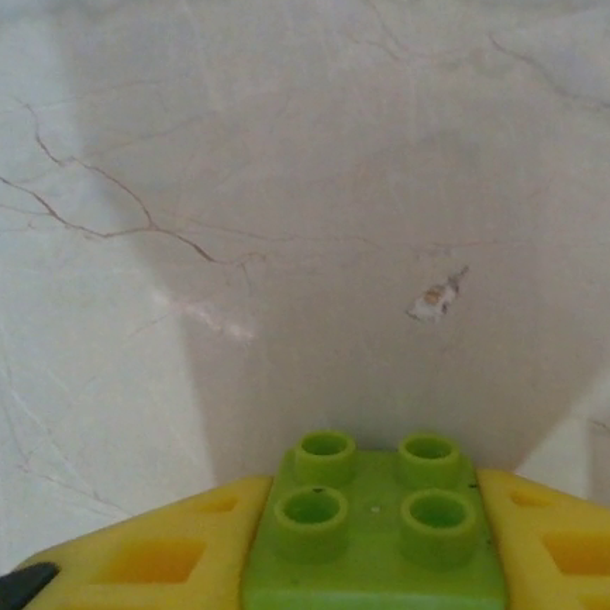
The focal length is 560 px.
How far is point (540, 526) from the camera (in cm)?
7.0
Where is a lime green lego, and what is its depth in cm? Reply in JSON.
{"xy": [374, 538], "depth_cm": 7.3}
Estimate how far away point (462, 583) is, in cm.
6.5
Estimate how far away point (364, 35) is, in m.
0.081
